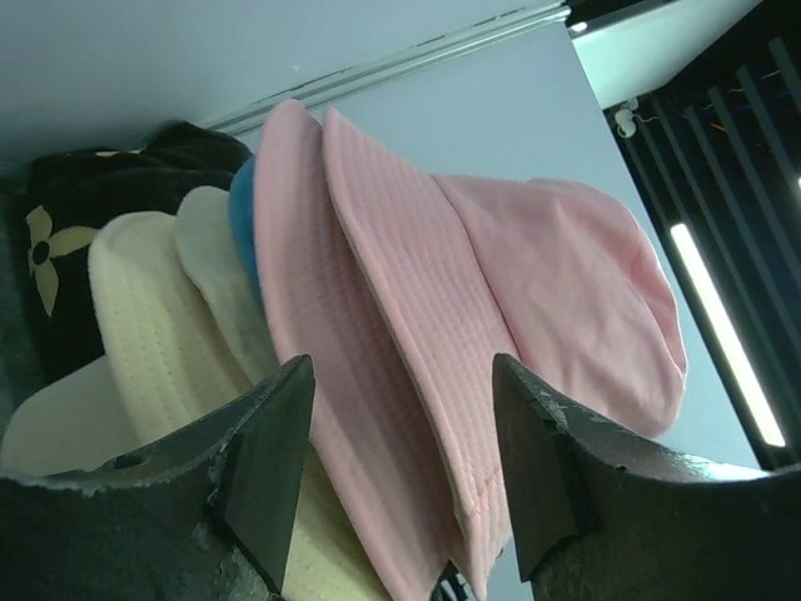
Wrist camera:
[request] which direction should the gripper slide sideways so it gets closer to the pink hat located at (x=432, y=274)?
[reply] right
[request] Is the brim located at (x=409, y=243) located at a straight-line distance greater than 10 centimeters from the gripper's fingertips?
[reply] no
